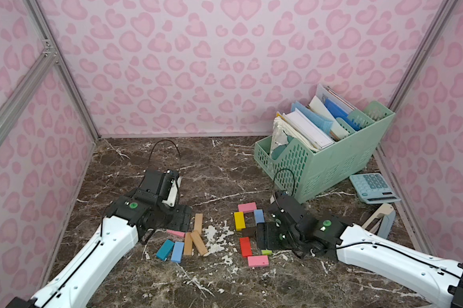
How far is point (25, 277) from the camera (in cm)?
85.2
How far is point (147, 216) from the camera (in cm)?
56.7
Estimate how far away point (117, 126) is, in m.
1.248
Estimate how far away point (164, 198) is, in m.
0.651
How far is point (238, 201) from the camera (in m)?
1.037
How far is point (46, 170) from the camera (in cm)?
95.7
